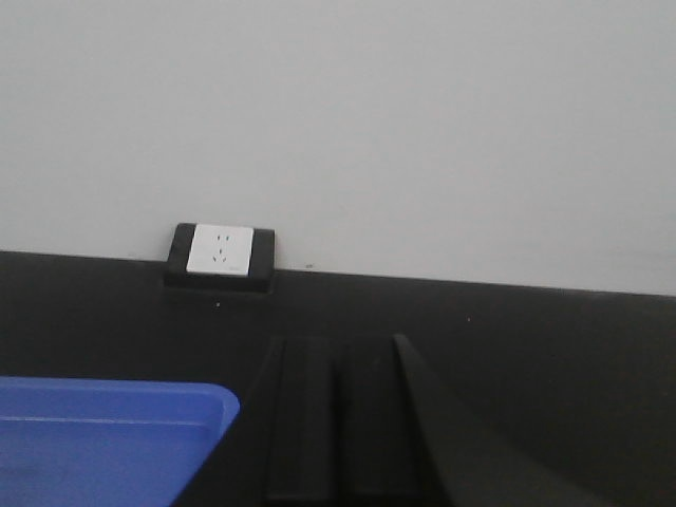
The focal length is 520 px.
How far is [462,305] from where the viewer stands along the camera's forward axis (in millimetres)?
765

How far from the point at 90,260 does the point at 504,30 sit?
0.69 meters

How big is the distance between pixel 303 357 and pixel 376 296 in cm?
67.3

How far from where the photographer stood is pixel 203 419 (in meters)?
0.49

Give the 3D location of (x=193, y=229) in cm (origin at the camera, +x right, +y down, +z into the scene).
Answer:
(-21.7, -1.3, 78.2)

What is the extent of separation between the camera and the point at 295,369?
0.328 ft

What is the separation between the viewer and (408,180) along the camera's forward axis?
0.79 m

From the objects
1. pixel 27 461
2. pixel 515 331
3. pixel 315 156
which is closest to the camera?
pixel 27 461

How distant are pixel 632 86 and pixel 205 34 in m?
0.60

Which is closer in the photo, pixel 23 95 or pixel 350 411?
pixel 350 411

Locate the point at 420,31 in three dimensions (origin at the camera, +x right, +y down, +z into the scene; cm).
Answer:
(11.0, -28.2, 71.6)

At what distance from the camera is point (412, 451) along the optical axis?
0.08 metres

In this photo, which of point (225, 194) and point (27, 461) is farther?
point (225, 194)

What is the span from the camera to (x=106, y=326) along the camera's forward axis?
2.096 ft

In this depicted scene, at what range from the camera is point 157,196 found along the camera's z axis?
2.568 ft

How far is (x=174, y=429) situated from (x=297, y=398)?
446mm

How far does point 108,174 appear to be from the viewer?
2.522ft

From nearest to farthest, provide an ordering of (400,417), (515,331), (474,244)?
(400,417) < (515,331) < (474,244)

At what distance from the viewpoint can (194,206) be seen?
790 millimetres

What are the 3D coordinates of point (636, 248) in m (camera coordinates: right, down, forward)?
(0.467, 0.016, 0.837)

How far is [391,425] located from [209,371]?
0.52m

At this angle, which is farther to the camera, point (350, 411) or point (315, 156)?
point (315, 156)

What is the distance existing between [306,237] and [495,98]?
34.2cm
